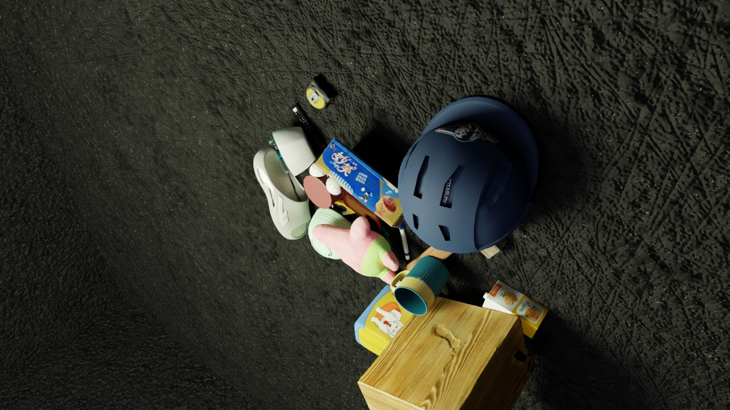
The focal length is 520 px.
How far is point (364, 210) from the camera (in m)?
1.187
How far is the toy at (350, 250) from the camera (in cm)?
124.3
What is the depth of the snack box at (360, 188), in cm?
108.3
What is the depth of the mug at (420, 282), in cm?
115.0
